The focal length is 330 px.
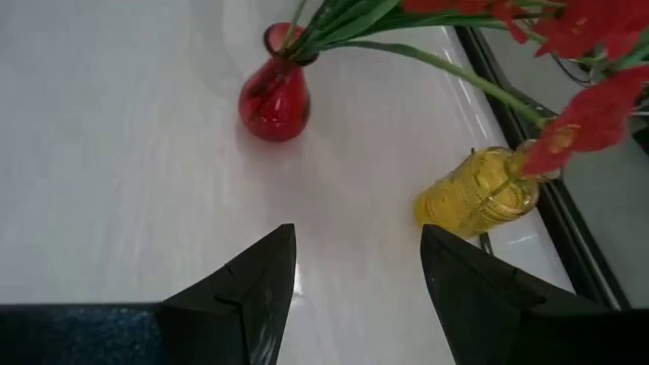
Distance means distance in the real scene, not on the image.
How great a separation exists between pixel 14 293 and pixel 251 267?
249 millimetres

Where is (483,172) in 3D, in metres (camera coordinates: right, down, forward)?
(0.124, -0.009, 0.264)

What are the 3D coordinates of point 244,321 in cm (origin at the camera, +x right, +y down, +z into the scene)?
(-1.6, 2.6, 6.1)

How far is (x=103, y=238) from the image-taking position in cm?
24.7

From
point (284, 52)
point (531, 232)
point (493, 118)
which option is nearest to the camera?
point (284, 52)

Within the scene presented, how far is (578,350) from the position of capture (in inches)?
1.85

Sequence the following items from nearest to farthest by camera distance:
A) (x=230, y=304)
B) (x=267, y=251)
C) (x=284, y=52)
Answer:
1. (x=230, y=304)
2. (x=267, y=251)
3. (x=284, y=52)

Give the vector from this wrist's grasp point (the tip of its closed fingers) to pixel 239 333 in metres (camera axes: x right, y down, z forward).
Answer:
(-0.027, 0.008, -0.050)

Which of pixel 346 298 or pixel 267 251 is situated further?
pixel 346 298

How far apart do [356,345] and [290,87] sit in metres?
0.220

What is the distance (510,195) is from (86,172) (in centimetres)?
33.9

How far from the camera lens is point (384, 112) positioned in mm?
388

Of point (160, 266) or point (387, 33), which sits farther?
point (387, 33)

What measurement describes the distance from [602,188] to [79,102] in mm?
2127

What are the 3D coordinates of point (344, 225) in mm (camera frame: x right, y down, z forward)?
(14, 39, 311)

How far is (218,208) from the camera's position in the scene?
28.3 cm

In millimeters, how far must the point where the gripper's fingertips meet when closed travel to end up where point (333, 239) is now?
195

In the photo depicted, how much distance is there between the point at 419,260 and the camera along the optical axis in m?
0.319

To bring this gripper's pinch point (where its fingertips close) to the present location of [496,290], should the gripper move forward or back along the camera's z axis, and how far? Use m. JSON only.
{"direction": "back", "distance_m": 0.044}

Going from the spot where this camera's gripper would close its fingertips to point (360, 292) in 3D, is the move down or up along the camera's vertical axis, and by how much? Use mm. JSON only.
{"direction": "down", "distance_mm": 77}

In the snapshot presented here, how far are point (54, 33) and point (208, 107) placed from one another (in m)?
0.154

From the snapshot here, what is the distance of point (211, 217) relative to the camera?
27.8cm

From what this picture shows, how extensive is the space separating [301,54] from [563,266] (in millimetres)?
367

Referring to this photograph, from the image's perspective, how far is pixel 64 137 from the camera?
26.8 cm

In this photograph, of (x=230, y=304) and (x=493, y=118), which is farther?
(x=493, y=118)

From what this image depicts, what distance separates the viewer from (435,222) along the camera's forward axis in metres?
0.319

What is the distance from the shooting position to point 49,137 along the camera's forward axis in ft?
0.868
